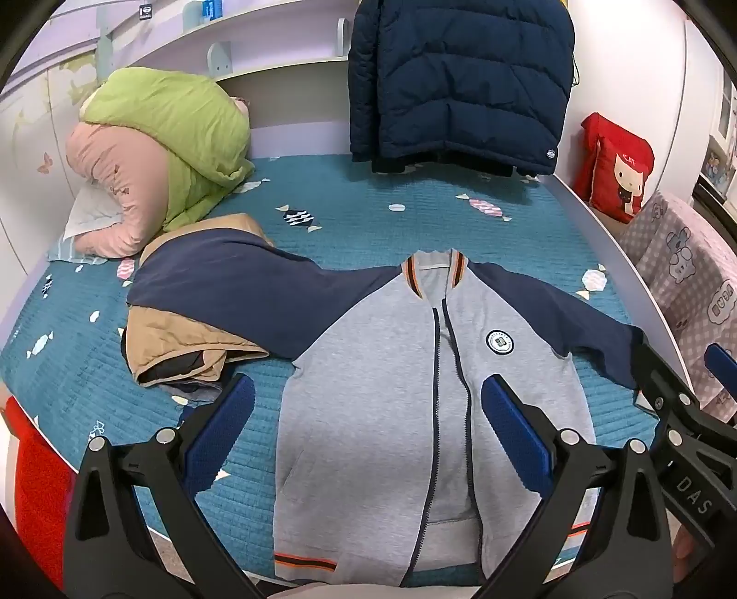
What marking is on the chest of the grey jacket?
It has a round black and white badge.
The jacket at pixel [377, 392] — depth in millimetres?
The jacket at pixel [377, 392] sits about 374 mm away.
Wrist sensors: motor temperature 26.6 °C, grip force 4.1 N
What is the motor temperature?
The motor temperature is 26.6 °C.
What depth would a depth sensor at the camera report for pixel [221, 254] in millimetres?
Looks like 379 mm.
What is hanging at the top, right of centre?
A dark blue puffy jacket
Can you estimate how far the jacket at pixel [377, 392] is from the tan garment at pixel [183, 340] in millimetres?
Approximately 274 mm.
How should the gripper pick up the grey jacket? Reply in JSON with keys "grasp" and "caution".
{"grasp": "pinch the fabric gently at the shoulders", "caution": "avoid snagging the zip"}
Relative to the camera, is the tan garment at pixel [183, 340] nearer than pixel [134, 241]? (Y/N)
Y
